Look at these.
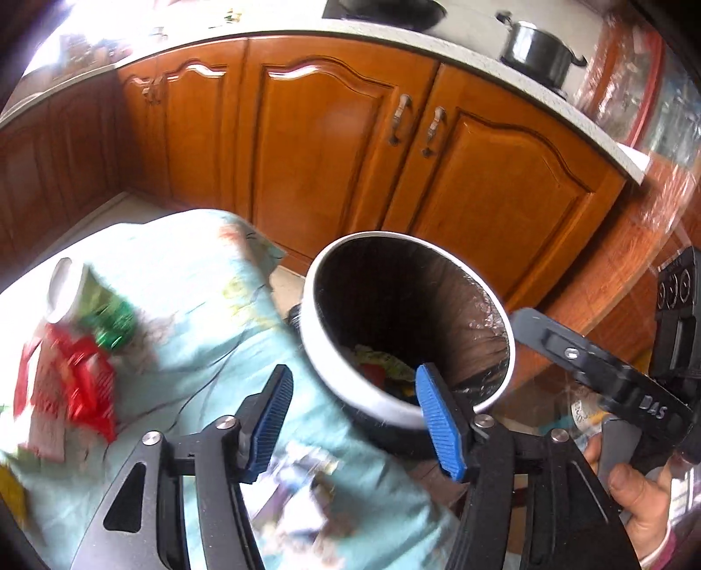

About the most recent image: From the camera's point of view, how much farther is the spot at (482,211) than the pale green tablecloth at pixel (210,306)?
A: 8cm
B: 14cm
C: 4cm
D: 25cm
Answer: D: 25cm
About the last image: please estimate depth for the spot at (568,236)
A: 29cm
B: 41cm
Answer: B: 41cm
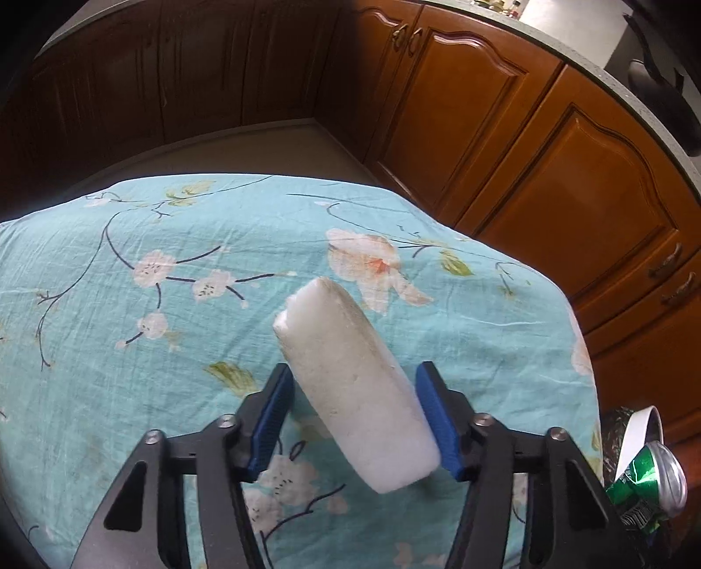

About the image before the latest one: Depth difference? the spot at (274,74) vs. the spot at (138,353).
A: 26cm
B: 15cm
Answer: A: 26cm
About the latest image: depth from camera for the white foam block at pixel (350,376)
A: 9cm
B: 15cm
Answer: A: 9cm
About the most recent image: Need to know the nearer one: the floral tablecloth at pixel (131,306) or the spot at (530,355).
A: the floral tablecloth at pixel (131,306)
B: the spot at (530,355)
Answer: A: the floral tablecloth at pixel (131,306)
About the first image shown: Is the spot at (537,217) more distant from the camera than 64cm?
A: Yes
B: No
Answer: B: No
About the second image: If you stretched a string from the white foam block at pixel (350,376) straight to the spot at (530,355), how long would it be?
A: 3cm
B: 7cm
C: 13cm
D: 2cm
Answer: C: 13cm
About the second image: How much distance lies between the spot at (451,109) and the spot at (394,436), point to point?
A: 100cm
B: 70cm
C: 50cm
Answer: B: 70cm
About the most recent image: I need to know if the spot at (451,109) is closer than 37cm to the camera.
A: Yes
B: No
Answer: B: No
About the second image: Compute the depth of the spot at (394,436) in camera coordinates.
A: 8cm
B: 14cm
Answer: A: 8cm
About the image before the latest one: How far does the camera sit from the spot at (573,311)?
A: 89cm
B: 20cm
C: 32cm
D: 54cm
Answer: D: 54cm
